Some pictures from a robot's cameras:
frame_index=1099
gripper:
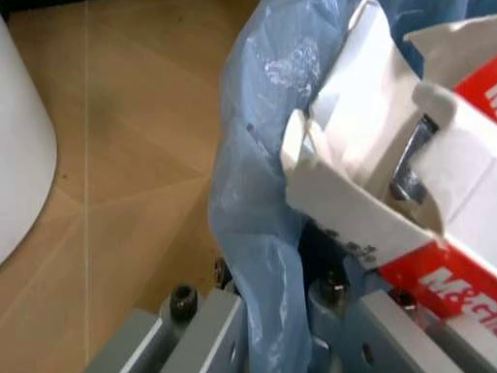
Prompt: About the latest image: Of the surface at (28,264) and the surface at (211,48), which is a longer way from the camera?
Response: The surface at (211,48).

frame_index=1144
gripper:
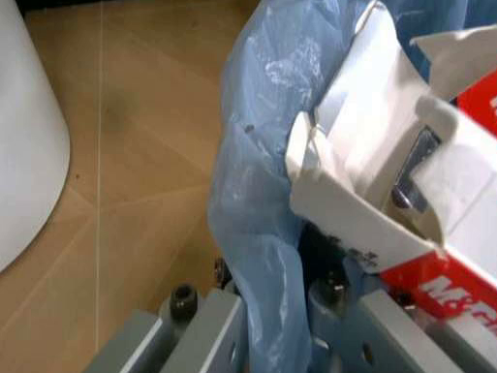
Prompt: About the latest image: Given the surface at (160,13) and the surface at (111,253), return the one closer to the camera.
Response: The surface at (111,253).

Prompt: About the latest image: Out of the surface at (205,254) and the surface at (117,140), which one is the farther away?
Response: The surface at (117,140).

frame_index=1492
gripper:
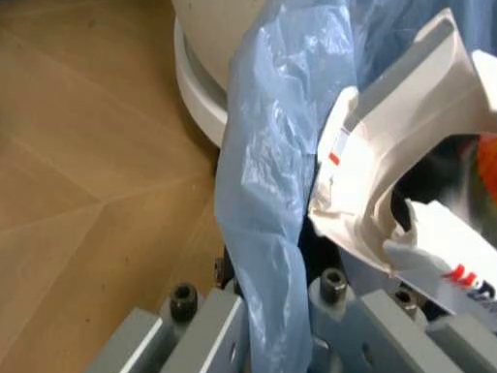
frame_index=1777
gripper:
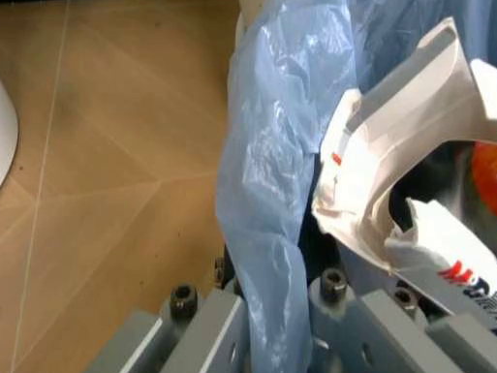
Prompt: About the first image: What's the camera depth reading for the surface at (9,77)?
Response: 409 millimeters.

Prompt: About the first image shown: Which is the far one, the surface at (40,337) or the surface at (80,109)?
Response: The surface at (80,109).

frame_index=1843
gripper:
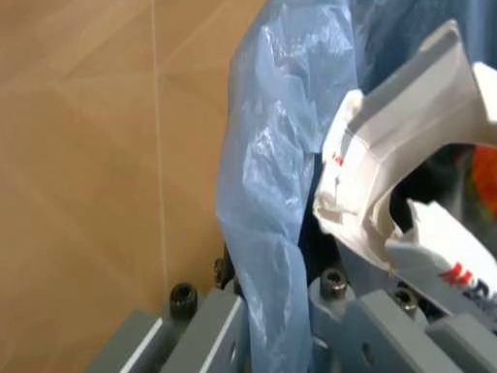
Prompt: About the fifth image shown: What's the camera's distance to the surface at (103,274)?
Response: 471 millimeters.

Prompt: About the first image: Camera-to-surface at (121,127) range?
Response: 577 millimeters.

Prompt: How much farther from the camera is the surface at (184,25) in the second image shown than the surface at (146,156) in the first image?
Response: 174 millimeters.

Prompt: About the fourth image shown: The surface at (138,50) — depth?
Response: 690 millimeters.

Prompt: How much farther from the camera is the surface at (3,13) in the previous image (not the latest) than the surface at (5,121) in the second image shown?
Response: 342 millimeters.

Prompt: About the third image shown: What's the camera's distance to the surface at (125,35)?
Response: 661 millimeters.

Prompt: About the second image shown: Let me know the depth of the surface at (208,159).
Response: 564 millimeters.

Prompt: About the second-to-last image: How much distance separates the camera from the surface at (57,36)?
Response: 697 millimeters.

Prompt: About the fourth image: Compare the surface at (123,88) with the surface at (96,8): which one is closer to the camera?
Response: The surface at (123,88).

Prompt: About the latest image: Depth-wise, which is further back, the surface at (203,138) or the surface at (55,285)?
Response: The surface at (203,138).

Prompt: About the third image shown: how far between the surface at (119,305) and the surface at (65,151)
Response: 235 millimeters.

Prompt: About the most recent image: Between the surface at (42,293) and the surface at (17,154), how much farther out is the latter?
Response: 103 millimeters.

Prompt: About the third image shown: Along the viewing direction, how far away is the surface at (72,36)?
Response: 646 millimeters.

